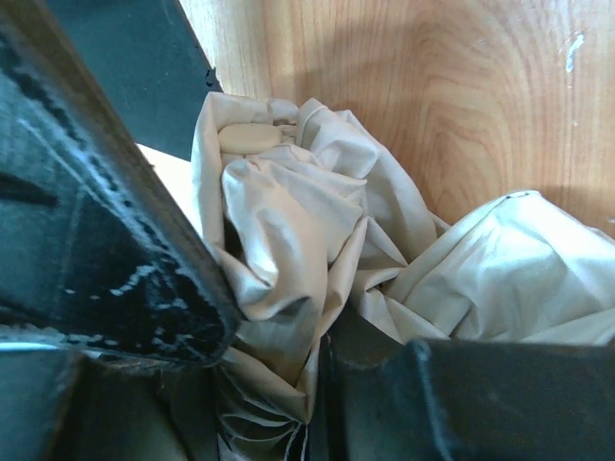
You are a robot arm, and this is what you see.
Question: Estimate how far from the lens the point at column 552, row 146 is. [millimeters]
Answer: 99 millimeters

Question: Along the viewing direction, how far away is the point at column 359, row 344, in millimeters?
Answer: 81 millimeters

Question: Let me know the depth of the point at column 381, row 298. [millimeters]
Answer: 100 millimeters

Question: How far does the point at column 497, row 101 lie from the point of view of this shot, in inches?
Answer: 4.0 inches

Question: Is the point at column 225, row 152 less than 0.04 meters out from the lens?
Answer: no

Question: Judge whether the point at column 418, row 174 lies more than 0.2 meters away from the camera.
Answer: no

